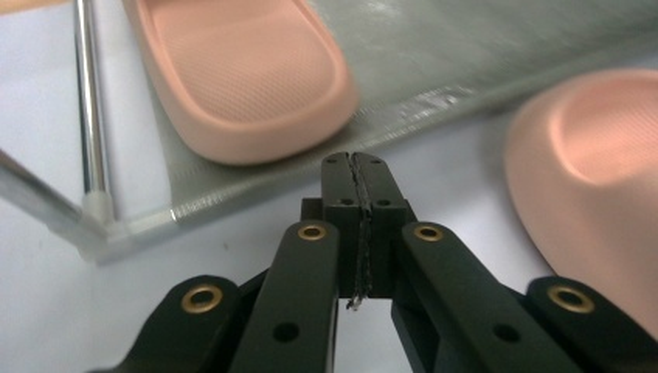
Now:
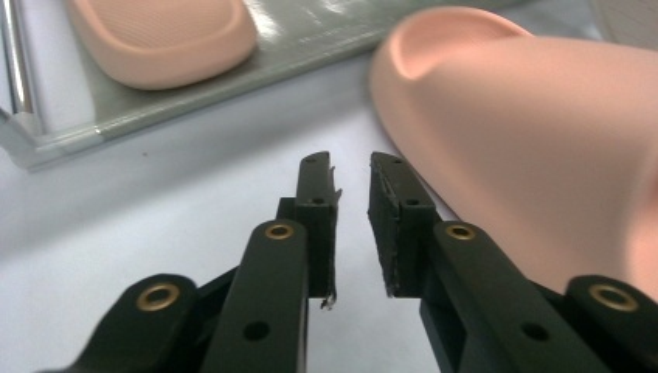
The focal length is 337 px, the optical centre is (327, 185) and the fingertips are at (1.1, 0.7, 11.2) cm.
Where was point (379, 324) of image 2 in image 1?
out of view
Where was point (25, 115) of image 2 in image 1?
[97, 195]
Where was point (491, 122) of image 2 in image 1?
out of view
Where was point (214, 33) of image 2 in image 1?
[314, 103]
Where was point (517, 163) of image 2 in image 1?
out of view
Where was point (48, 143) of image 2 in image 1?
[120, 232]
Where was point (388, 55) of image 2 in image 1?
[546, 140]
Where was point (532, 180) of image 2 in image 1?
out of view
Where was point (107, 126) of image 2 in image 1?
[185, 211]
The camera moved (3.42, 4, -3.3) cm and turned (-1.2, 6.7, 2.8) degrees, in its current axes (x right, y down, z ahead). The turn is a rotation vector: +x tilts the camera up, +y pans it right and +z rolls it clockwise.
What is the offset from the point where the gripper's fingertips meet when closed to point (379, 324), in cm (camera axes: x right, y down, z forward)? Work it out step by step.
Match in image 1: out of view, so can't triangulate
Estimated depth ≈ 13.3 cm
Right of the camera = (x - centre x) · depth / focal length = (379 - 327) · 13.3 / 337 = 2.1 cm
Down from the camera = (y - centre y) · depth / focal length = (324 - 185) · 13.3 / 337 = 5.5 cm
From the fingertips = (right, down, depth) - fingertips = (2.1, 5.5, 13.3) - (1.1, 0.7, 11.2) = (1.0, 4.8, 2.1) cm
Would the fingertips close on that exact spot? no
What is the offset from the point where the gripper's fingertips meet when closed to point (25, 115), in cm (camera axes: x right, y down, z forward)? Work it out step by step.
Match in image 1: (97, 195)
Lens distortion: small
Corrected for the turn = (97, 195) rotated by (1.2, -6.7, -2.8) degrees = (35, 202)
Parallax in y = 202 - 115 = 87 px
Pixels from centre = 202 - 185 = 17 px
Depth = (focal length · move down - pixels from centre · move ahead) / parallax = (337 · 4 - 17 · (-3.3)) / 87 = (1348 - (-56.1)) / 87 = 1404.1 / 87 = 16.1 cm
Right of the camera ≈ -14.6 cm
Down from the camera ≈ -3.4 cm
From the fingertips = (right, down, depth) - fingertips = (-14.6, -3.4, 16.1) - (1.1, 0.7, 11.2) = (-15.7, -4.1, 4.9) cm
Would the fingertips close on that exact spot? no
